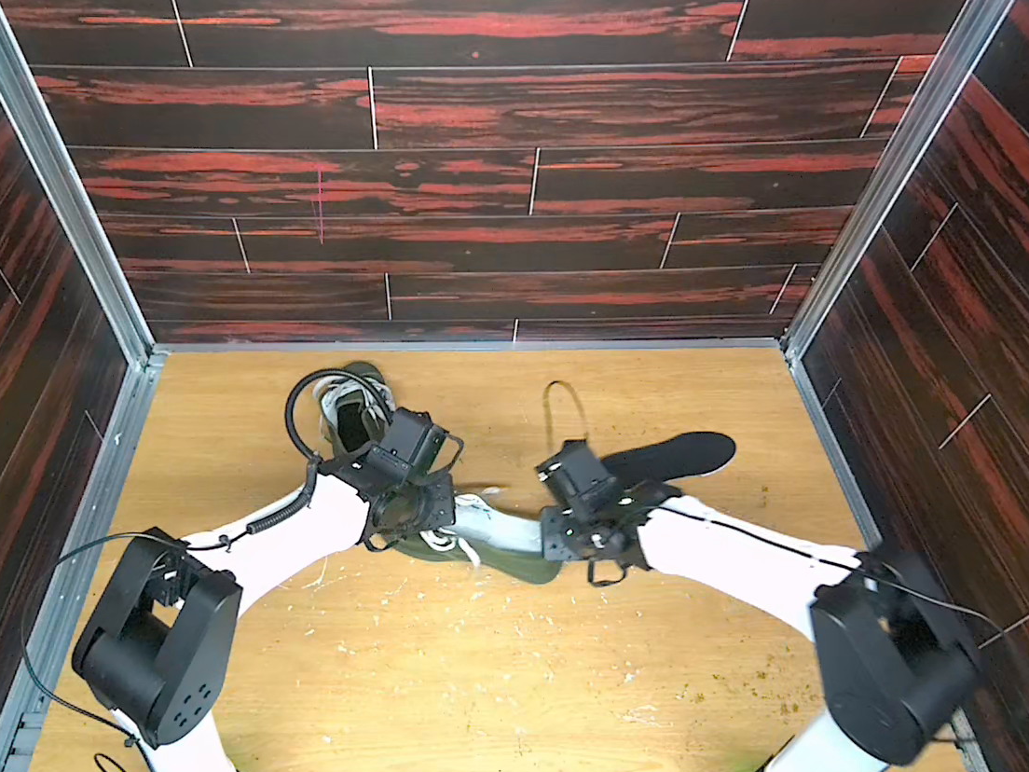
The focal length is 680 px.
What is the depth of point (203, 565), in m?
0.493
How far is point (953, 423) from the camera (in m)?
0.873
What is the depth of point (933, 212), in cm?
91.2
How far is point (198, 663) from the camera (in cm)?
46.4
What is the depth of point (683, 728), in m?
0.827
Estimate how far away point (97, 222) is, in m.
1.057
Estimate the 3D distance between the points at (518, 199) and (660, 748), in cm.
75.6
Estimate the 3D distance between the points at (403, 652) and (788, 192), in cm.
86.0
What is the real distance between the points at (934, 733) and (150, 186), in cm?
107.8
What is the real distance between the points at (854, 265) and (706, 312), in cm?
22.9
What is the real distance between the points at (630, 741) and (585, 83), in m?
0.823
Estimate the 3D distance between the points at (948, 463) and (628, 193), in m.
0.562
